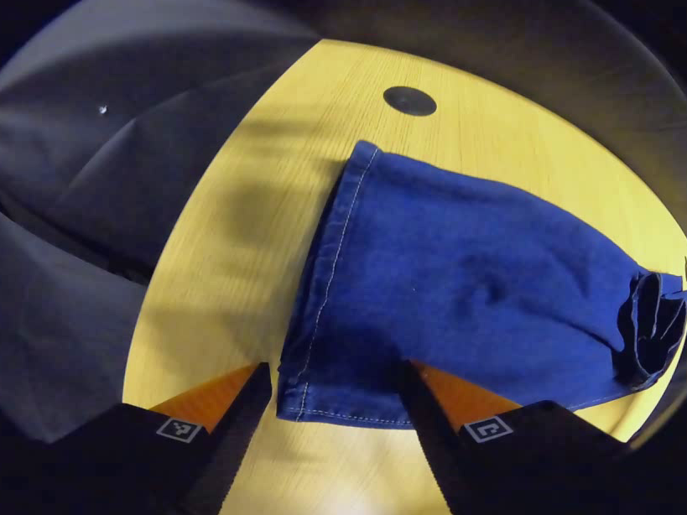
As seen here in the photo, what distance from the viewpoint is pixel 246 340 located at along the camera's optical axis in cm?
14.9

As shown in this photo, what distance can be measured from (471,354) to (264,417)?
13.9 cm

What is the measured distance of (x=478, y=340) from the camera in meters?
0.155

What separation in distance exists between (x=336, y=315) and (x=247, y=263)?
0.066 meters

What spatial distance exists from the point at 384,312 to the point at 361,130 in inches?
6.38

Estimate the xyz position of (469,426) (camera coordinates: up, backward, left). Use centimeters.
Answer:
(-6.8, -6.9, -4.5)

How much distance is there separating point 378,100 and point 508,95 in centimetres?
19.9

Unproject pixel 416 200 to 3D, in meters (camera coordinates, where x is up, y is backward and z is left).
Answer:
(0.044, -0.177, -0.051)

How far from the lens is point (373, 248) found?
166 millimetres

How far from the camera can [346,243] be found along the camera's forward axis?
16.5 centimetres

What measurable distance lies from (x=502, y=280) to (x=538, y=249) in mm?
51

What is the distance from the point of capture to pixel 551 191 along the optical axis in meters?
0.201

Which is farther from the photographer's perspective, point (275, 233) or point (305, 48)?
point (305, 48)

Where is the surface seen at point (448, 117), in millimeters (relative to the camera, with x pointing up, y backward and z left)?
(152, -213, -103)

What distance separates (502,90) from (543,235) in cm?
23.9

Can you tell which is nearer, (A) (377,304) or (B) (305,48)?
(A) (377,304)

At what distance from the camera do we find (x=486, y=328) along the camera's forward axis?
15.7 cm

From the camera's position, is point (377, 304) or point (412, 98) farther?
point (412, 98)

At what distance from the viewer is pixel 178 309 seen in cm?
14.9

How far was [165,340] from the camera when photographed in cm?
14.3

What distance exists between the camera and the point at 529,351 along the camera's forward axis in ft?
0.503
